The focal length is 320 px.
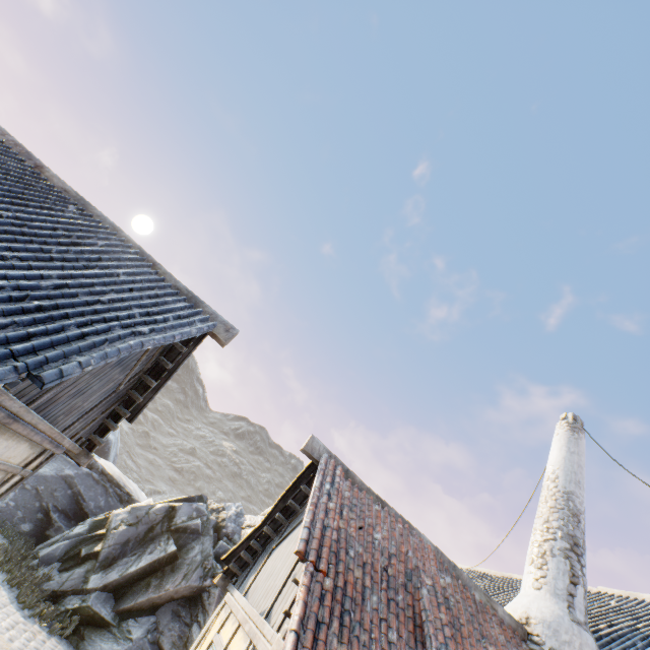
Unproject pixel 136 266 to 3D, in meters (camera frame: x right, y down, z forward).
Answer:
(-3.42, -1.06, 5.89)

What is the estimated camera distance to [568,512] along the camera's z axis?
8.22 metres

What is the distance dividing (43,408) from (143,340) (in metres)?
1.56

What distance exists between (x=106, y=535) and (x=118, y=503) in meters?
3.52

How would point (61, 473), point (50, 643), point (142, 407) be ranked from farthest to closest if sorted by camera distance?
1. point (61, 473)
2. point (50, 643)
3. point (142, 407)

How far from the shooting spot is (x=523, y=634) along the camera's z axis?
21.5ft

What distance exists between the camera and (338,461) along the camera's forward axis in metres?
6.76

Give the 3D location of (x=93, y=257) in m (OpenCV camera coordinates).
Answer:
(-3.69, -1.08, 5.18)

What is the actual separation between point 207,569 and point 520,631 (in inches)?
348

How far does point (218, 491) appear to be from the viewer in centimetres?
6250

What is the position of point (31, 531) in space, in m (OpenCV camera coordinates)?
(-10.30, 7.27, 11.43)

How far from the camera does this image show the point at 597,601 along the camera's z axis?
889 centimetres

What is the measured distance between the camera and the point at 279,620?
4.18 metres

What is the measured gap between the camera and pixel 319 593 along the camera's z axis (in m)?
4.01

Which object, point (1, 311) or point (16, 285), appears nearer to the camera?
point (1, 311)

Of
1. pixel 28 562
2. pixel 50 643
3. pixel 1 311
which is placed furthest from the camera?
pixel 28 562

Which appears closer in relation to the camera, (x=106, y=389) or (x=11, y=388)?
(x=11, y=388)

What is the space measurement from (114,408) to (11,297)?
351cm

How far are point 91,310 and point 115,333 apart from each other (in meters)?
0.45

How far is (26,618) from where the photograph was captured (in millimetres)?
7777

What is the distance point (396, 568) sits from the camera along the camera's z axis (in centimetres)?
553

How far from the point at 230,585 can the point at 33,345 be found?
6.45m
